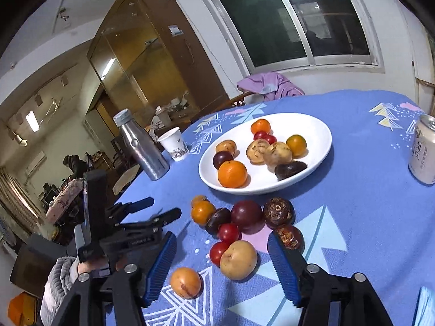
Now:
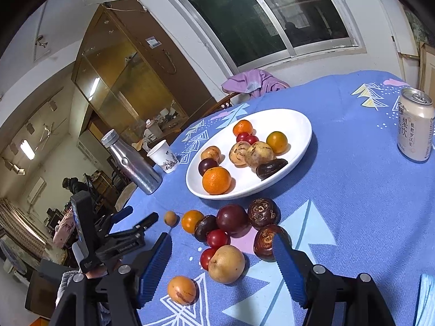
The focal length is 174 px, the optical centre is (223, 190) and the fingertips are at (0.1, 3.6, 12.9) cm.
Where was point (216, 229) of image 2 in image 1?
[229, 222]
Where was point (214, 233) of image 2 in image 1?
[227, 226]
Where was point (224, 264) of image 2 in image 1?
[238, 260]
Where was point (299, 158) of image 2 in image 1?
[318, 163]
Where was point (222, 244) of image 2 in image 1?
[234, 238]
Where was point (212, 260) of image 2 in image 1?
[226, 254]
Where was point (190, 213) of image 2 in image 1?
[201, 204]
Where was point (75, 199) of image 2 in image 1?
[87, 176]
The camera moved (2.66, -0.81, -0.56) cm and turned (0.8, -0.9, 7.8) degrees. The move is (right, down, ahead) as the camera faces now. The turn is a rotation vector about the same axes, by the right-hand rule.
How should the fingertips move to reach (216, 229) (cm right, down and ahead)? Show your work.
In image 1: (229, 222)
Lens distortion: small
Corrected for the turn = (229, 222) rotated by (-0.8, 0.9, -7.8) degrees = (236, 223)
Parallax in x = 236 - 216 = 20 px
Pixels from centre = 236 - 223 = 13 px
Depth = (focal length · move right - pixels from centre · move ahead) / parallax = (174 · 2.66 - 13 · (-0.56)) / 20 = (462.84 - (-7.28)) / 20 = 470.12 / 20 = 23.5 cm
Right of the camera = (x - centre x) · depth / focal length = (216 - 223) · 23.5 / 174 = -0.9 cm
Down from the camera = (y - centre y) · depth / focal length = (229 - 190) · 23.5 / 174 = 5.3 cm
From the fingertips = (right, down, depth) - fingertips = (-0.9, 5.3, 23.5) - (0.1, 3.6, 12.9) = (-1.0, 1.7, 10.6) cm
Would closing now pinch that exact spot? no
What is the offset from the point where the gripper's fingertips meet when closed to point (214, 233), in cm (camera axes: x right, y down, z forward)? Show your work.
In image 1: (227, 226)
Lens distortion: small
Corrected for the turn = (227, 226) rotated by (-0.8, 0.9, -7.8) degrees = (235, 227)
Parallax in x = 235 - 214 = 21 px
Pixels from centre = 235 - 223 = 12 px
Depth = (focal length · move right - pixels from centre · move ahead) / parallax = (174 · 2.66 - 12 · (-0.56)) / 21 = (462.84 - (-6.72)) / 21 = 469.56 / 21 = 22.4 cm
Right of the camera ≈ -1.1 cm
Down from the camera ≈ 5.7 cm
From the fingertips = (right, down, depth) - fingertips = (-1.1, 5.7, 22.4) - (0.1, 3.6, 12.9) = (-1.2, 2.1, 9.5) cm
Would closing now pinch that exact spot? no
